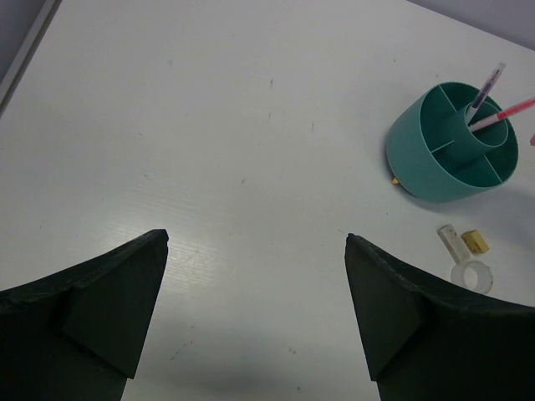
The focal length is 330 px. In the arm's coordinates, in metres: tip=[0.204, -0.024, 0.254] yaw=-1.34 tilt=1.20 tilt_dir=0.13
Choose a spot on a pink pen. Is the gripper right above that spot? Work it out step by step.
Pink pen: at (519, 108)
Where the gripper would land: (209, 280)
Error right in the image ≈ 0.325 m
Error up in the image ≈ 0.192 m
Image right, in the arm's axes = (cos(yaw), sin(yaw)) = (cos(-1.34), sin(-1.34)) = (0.229, -0.973)
Image up, in the arm's axes = (-sin(yaw), cos(yaw)) = (0.973, 0.229)
Move = error right × image right + error up × image up = 0.325 × (0.229, -0.973) + 0.192 × (0.973, 0.229) = (0.261, -0.272) m
Target = tip + move = (0.204, -0.024) + (0.261, -0.272) = (0.465, -0.296) m
Length of the move = √(0.261² + (-0.272)²) = 0.377 m
Lined up (within 0.02 m)? 0.377 ≥ 0.02, so no
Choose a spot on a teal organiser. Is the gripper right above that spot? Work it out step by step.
Teal organiser: at (422, 156)
Where the gripper would land: (209, 280)
Error right in the image ≈ 0.238 m
Error up in the image ≈ 0.147 m
Image right, in the arm's axes = (cos(yaw), sin(yaw)) = (cos(-1.34), sin(-1.34)) = (0.229, -0.973)
Image up, in the arm's axes = (-sin(yaw), cos(yaw)) = (0.973, 0.229)
Move = error right × image right + error up × image up = 0.238 × (0.229, -0.973) + 0.147 × (0.973, 0.229) = (0.198, -0.198) m
Target = tip + move = (0.204, -0.024) + (0.198, -0.198) = (0.402, -0.222) m
Length of the move = √(0.198² + (-0.198)²) = 0.280 m
Lined up (within 0.02 m)? 0.280 ≥ 0.02, so no
